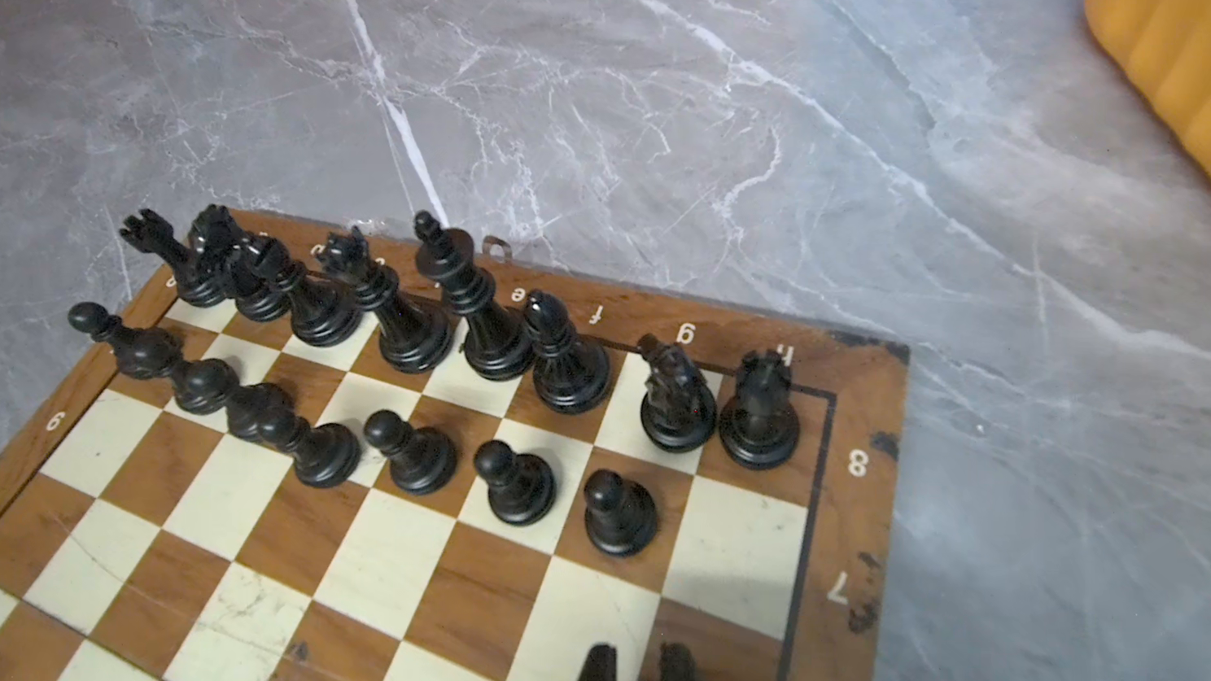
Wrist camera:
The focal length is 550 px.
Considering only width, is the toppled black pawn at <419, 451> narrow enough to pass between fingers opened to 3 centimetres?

yes

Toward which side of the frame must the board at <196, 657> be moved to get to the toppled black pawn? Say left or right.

right

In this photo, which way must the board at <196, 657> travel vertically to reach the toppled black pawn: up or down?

up

